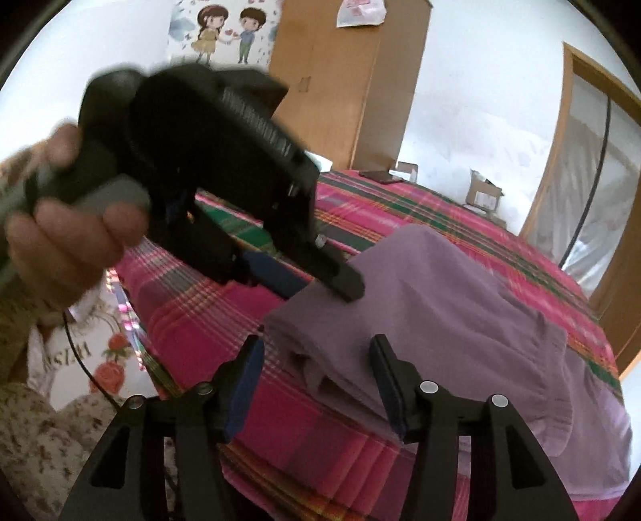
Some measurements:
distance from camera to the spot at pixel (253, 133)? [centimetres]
It's roughly 7.1 cm from the lens.
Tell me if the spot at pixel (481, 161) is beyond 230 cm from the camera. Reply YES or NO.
NO
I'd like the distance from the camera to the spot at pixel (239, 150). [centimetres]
That's 7.5 cm.
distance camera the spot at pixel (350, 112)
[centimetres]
Somewhere near 103.6 cm.
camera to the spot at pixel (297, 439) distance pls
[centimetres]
Somewhere near 10.4 cm.
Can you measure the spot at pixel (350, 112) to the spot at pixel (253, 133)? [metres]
Best guess: 1.246 m.
